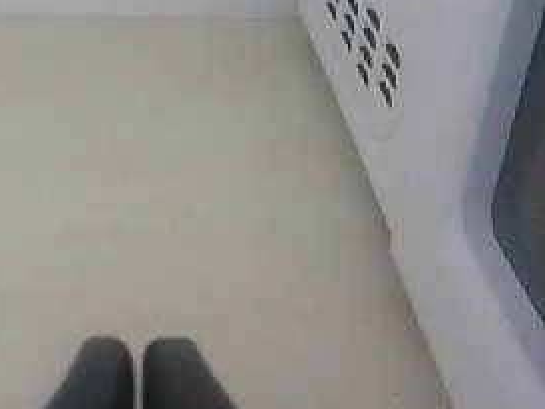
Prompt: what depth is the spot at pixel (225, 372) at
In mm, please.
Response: 392

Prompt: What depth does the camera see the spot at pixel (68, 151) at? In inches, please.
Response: 20.5

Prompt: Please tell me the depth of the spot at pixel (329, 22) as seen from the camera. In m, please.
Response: 0.566

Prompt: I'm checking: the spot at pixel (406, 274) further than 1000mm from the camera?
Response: No

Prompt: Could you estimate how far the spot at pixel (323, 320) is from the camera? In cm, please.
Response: 42.5

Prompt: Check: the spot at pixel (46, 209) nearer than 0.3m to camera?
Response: No

